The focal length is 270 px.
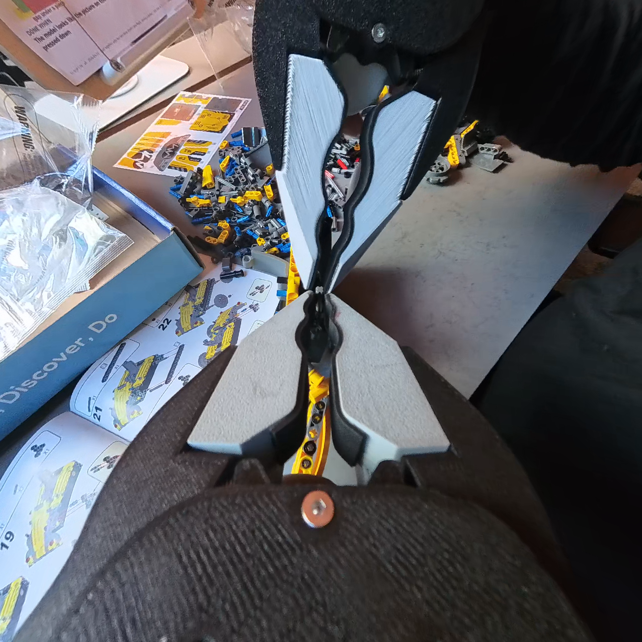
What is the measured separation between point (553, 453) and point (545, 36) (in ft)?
0.86

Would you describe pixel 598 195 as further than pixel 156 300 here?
Yes

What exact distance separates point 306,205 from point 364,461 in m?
0.11

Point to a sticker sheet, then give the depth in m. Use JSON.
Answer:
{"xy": [184, 132], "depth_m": 0.395}

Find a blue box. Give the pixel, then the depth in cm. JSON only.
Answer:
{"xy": [87, 330], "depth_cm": 21.3}

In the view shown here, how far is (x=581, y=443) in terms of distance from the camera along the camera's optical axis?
146 mm

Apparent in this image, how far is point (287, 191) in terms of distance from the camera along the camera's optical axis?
0.13 metres

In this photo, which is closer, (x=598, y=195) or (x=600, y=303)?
(x=600, y=303)

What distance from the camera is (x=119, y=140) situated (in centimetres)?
39.6

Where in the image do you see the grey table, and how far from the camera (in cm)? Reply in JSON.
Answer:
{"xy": [469, 260], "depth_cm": 27.3}

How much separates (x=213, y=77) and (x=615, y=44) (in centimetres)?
52.5

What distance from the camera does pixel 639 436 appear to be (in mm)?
126

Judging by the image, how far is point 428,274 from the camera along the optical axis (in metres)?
0.27

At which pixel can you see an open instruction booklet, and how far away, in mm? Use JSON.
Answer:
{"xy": [156, 347], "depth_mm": 243}

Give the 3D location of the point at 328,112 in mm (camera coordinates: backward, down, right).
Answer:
(-114, -88, 3)

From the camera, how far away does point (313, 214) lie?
133 millimetres

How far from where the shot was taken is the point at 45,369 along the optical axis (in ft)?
0.68

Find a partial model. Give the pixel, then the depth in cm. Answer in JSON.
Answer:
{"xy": [458, 145], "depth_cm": 33.7}

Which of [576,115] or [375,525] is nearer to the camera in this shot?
[375,525]

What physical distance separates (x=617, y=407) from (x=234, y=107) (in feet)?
1.79

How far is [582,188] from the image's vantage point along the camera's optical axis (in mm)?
304

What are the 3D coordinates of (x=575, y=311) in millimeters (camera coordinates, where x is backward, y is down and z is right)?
(-192, -7, 182)
